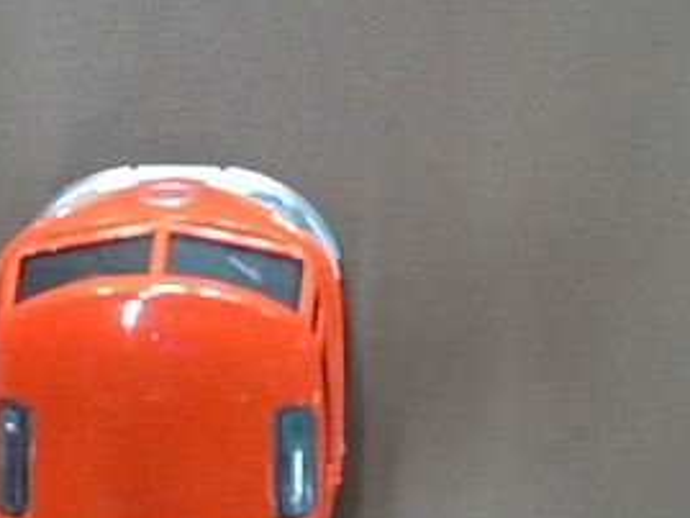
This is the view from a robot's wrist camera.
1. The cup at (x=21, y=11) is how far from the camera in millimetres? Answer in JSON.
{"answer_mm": null}
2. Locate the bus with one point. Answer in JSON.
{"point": [165, 411]}
